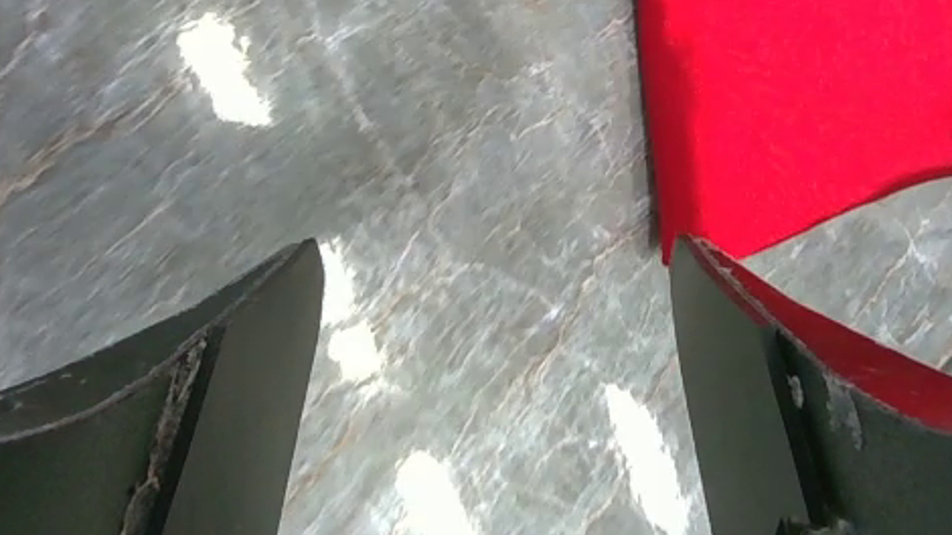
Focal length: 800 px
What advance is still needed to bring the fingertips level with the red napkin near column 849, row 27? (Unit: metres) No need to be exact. 0.12 metres
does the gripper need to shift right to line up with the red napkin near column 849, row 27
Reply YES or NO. YES
